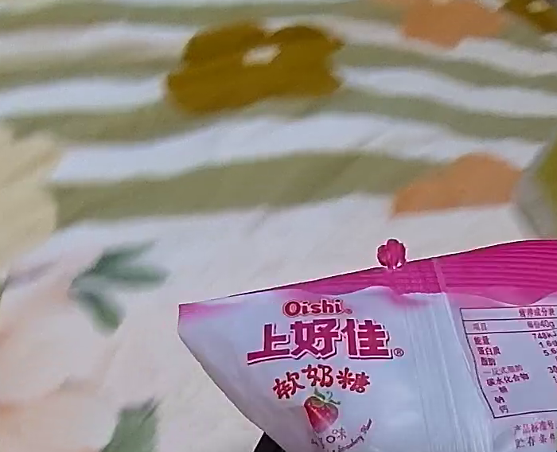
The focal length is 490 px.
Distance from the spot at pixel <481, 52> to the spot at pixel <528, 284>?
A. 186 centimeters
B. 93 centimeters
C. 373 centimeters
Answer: B
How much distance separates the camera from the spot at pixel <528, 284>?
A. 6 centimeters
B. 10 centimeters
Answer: B
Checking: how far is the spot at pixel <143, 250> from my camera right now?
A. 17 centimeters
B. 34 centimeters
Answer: B
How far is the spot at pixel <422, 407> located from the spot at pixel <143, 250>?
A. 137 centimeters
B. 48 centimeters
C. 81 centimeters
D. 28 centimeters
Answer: D
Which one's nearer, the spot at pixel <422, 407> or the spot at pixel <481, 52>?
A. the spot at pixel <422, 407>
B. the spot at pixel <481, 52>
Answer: A
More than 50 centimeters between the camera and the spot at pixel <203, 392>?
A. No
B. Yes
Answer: A
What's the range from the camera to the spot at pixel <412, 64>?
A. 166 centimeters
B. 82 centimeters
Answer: B
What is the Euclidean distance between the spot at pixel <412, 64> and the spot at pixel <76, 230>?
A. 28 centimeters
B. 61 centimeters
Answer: B
